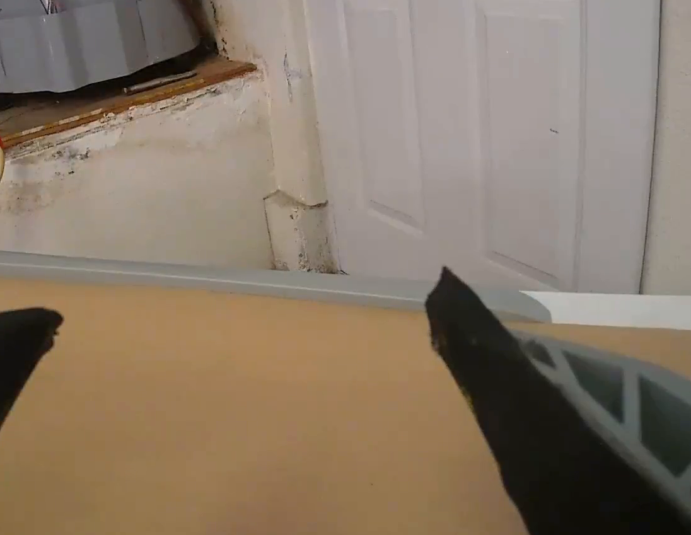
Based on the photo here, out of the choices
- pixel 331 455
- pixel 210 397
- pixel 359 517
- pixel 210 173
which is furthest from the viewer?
pixel 210 173

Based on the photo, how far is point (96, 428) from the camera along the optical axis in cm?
25.4

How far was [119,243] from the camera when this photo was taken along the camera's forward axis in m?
1.433

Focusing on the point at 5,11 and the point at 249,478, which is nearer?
the point at 249,478

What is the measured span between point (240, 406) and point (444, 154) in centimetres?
103.2

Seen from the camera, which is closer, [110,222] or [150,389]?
[150,389]

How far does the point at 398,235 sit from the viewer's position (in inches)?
57.31

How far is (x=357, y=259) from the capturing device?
1.636m

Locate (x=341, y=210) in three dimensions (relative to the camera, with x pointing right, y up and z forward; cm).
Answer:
(-0.2, 14.1, 159.4)

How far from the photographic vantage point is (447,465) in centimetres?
23.5

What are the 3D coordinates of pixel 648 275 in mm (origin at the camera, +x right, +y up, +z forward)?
(458, -17, 962)

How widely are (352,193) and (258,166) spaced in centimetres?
29.6

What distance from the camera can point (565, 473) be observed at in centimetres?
8.3

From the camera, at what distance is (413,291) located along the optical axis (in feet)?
1.044

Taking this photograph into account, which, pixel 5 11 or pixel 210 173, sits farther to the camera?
pixel 210 173

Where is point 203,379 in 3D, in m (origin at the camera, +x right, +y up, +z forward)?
(-0.062, -0.052, 0.277)

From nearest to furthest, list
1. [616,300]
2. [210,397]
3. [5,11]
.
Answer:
[210,397] < [616,300] < [5,11]

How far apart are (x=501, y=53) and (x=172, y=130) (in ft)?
2.603

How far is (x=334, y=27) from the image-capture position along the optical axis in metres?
1.309

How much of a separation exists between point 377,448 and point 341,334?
2.71 inches

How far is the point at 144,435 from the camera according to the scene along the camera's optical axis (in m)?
0.250

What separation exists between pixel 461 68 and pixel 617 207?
0.357m

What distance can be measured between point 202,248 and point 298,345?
54.22 inches
